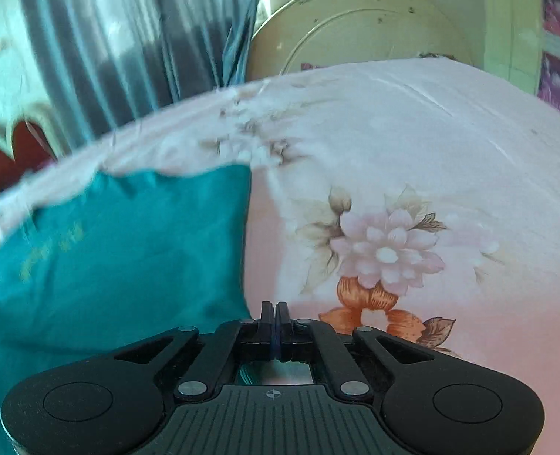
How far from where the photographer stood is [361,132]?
31.6 cm

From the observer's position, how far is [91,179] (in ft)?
1.093

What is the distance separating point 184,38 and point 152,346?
1.610 metres

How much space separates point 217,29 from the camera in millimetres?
1208

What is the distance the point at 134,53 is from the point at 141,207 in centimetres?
142.6

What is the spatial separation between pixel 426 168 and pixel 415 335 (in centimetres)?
17.7

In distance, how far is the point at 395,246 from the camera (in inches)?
7.39

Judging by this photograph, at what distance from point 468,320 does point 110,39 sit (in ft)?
5.786

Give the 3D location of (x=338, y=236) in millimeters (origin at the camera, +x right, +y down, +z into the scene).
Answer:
(44, 7, 205)

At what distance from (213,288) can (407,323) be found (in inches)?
5.07

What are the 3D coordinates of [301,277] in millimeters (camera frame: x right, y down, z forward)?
(14, 34, 184)

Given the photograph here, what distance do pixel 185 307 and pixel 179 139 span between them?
303 mm

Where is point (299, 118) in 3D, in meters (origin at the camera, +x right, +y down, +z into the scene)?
(0.028, -0.153, 0.367)

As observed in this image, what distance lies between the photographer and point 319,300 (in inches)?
6.64

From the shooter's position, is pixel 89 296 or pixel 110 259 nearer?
pixel 89 296

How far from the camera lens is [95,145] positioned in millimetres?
451

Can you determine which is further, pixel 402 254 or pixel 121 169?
pixel 121 169

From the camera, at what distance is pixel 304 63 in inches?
57.13

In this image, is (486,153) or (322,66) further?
(322,66)

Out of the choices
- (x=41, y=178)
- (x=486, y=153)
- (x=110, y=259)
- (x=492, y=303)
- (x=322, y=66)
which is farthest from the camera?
(x=322, y=66)

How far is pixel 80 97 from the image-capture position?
1.143m

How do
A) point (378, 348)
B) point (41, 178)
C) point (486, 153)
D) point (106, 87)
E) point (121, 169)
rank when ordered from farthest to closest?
1. point (106, 87)
2. point (41, 178)
3. point (121, 169)
4. point (486, 153)
5. point (378, 348)

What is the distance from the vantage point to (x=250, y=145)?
334mm
